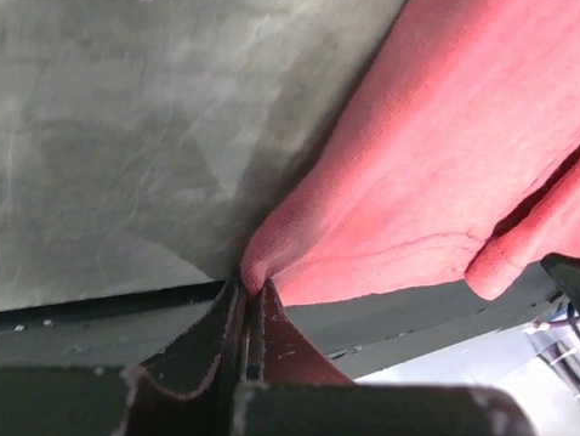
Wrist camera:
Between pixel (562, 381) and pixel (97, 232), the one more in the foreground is pixel (97, 232).
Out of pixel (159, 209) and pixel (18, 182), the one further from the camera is pixel (159, 209).
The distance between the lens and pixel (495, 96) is 0.131 m.
